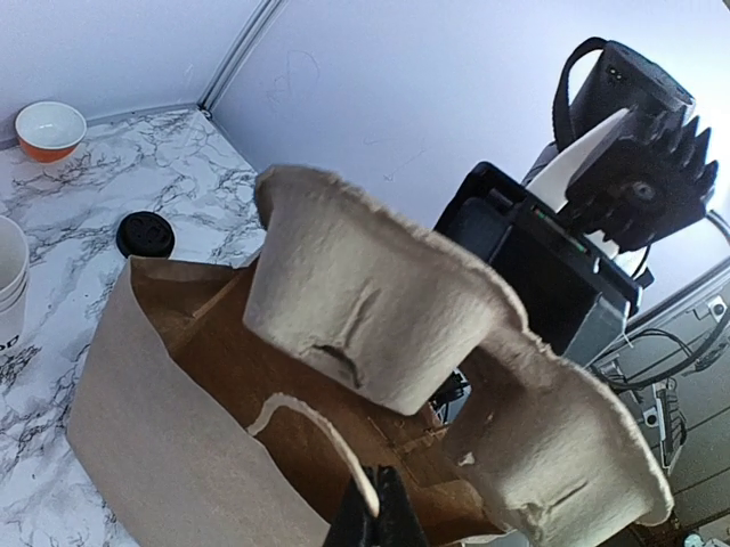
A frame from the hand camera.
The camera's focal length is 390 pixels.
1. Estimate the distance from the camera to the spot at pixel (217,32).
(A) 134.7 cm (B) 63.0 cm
(B)
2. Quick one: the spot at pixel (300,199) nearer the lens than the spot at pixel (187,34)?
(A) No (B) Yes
(B)
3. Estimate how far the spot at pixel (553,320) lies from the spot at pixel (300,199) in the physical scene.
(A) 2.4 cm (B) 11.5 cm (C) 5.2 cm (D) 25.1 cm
(B)
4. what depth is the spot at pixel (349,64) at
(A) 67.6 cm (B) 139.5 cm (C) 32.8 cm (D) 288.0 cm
(A)
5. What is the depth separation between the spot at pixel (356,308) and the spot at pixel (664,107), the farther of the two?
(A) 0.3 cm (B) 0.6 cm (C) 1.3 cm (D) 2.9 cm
(D)
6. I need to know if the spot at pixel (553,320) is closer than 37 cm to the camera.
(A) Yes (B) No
(A)
